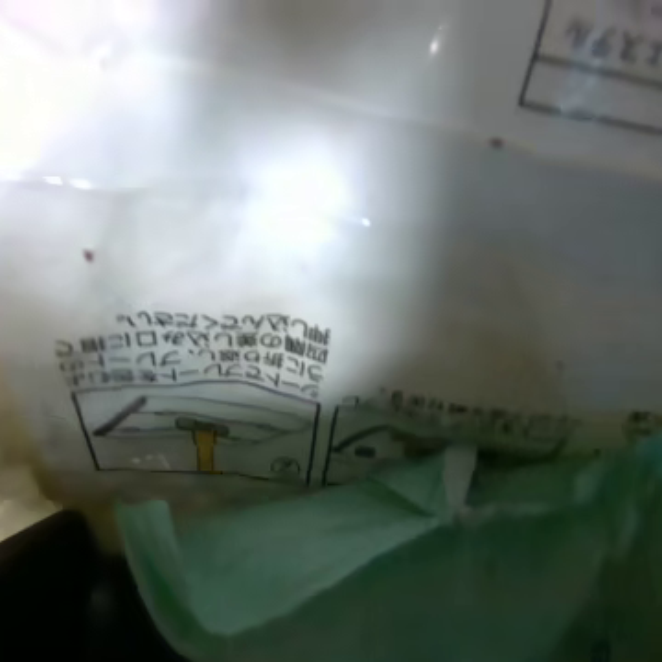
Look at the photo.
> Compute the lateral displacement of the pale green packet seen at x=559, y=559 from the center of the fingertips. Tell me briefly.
Just about 2.8 cm to the right.
